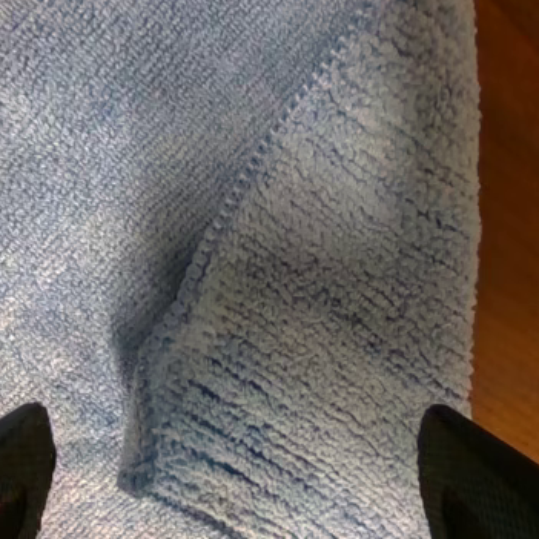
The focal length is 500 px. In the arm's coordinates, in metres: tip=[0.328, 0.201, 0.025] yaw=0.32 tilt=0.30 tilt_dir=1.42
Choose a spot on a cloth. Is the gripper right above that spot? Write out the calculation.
Cloth: at (49, 169)
Spot straight below the gripper: (209, 373)
Offset right in the image ≈ -0.037 m
Offset up in the image ≈ 0.052 m
Image right, in the arm's axes = (cos(yaw), sin(yaw)) = (cos(0.32), sin(0.32)) = (0.949, 0.315)
Image up, in the arm's axes = (-sin(yaw), cos(yaw)) = (-0.315, 0.949)
Move = offset right * image right + offset up * image up = -0.037 * (0.949, 0.315) + 0.052 * (-0.315, 0.949) = (-0.051, 0.038) m
Goal = tip + move = (0.328, 0.201) + (-0.051, 0.038) = (0.277, 0.239) m
Length of the move = sqrt((-0.051)^2 + 0.038^2) = 0.064 m
Lined up (within 0.02 m)? 0.064 >= 0.02, so no
